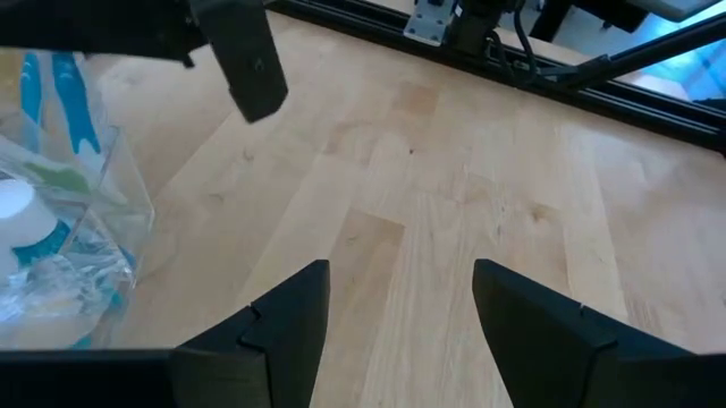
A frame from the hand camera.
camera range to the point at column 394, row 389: 21.8 cm
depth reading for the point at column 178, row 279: 23.7 cm
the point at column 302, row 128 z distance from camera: 35.1 cm
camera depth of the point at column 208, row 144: 31.6 cm
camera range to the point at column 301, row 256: 26.3 cm
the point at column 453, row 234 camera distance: 30.3 cm
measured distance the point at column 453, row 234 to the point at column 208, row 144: 22.2 cm
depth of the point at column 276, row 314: 7.1 cm
